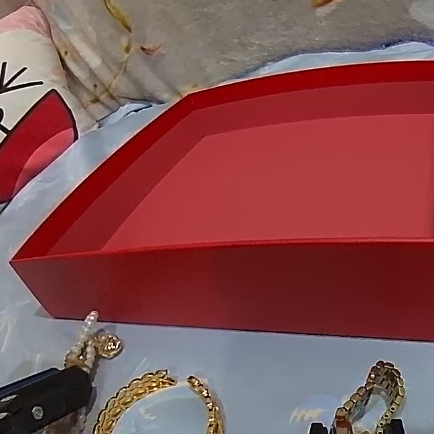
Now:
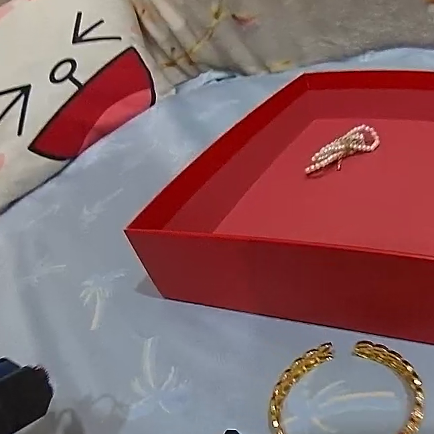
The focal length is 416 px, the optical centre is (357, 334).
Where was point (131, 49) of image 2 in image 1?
[52, 91]
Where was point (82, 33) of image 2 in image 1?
[7, 82]
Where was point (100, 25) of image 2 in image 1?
[23, 72]
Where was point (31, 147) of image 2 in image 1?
out of view
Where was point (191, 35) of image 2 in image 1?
[108, 71]
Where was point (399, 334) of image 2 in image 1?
[220, 324]
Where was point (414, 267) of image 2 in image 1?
[197, 256]
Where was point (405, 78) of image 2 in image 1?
[278, 83]
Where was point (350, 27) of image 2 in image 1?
[247, 42]
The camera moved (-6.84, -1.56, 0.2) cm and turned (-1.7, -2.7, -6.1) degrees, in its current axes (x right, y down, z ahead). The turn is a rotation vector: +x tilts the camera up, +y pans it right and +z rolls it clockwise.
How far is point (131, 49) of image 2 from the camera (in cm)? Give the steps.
Match in image 1: (52, 91)
Lens distortion: too large to triangulate
Estimated depth ≈ 38.8 cm
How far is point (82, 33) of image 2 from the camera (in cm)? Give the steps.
Match in image 1: (7, 82)
Lens distortion: too large to triangulate
Estimated depth ≈ 33.1 cm
